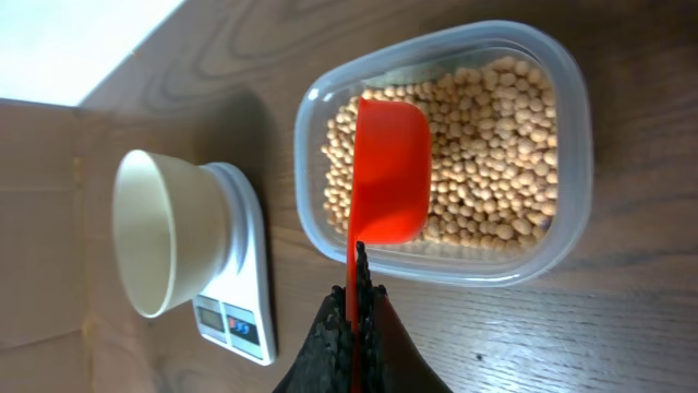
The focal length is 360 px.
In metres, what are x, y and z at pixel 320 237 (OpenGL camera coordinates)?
(-0.016, -0.027, -0.225)

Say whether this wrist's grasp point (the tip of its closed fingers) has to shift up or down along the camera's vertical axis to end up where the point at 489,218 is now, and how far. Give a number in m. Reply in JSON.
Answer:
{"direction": "up", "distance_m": 0.022}

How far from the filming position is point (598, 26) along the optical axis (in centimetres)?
18.2

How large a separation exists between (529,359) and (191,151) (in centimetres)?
46.0

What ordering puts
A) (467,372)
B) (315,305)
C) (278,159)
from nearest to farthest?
(467,372)
(315,305)
(278,159)

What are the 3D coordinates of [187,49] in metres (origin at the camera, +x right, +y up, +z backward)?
(-0.222, 0.202, -0.492)

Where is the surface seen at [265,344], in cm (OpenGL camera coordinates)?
(-8.3, -15.5, -36.5)

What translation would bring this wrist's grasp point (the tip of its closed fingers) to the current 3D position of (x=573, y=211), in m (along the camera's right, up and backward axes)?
(0.086, 0.029, -0.038)

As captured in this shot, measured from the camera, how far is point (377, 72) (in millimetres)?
197

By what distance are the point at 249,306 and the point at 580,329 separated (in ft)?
0.973

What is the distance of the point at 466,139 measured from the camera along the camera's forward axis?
0.188 m

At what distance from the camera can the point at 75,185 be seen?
3.078ft

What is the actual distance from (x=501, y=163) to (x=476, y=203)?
25mm

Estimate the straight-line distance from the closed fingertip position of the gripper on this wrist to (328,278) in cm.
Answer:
23.1

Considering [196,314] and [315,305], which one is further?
[196,314]

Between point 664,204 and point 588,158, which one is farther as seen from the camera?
point 664,204

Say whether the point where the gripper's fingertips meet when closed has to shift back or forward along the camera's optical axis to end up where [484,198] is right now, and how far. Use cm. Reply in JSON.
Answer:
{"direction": "forward", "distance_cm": 9.2}

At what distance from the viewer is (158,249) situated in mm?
423

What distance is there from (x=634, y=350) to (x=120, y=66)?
838 millimetres

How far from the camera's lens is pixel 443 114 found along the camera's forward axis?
0.193m

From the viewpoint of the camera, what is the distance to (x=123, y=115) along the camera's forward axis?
67.8 centimetres

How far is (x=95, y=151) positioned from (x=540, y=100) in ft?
3.111

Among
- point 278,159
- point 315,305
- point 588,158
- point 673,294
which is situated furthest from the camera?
point 278,159

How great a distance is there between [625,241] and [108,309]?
96.0 centimetres

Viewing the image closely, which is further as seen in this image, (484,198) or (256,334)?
(256,334)

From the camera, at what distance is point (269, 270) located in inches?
14.97

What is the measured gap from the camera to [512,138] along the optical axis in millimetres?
169
